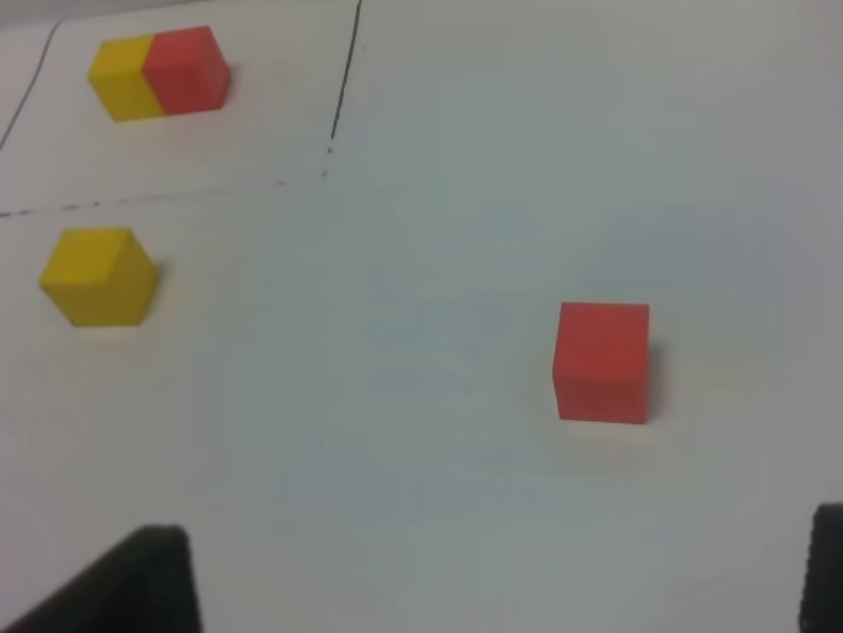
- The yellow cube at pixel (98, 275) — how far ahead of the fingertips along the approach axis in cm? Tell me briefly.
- 34.6 cm forward.
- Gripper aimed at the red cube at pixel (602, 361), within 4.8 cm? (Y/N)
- N
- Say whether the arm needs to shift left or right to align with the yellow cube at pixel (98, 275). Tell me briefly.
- Easy: left.
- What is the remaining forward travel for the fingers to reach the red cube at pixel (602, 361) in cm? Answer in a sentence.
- I'd say 24.0 cm.
